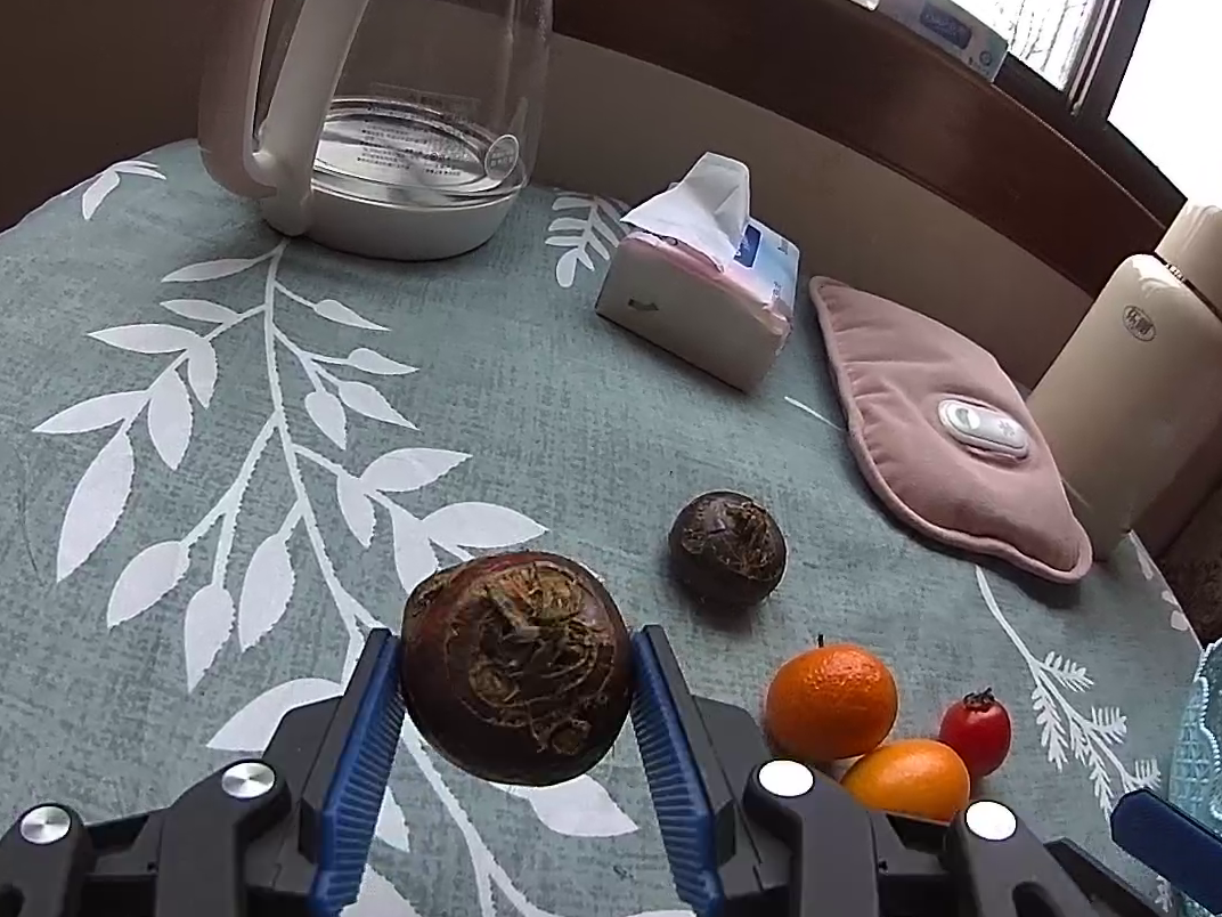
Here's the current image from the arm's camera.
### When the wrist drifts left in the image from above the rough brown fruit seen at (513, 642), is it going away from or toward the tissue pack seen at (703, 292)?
away from

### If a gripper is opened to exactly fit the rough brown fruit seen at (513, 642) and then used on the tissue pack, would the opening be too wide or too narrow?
too narrow

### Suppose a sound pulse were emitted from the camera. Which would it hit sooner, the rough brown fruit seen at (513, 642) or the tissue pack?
the rough brown fruit

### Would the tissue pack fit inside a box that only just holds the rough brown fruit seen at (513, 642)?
no

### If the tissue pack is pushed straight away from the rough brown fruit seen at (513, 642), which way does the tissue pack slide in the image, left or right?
right

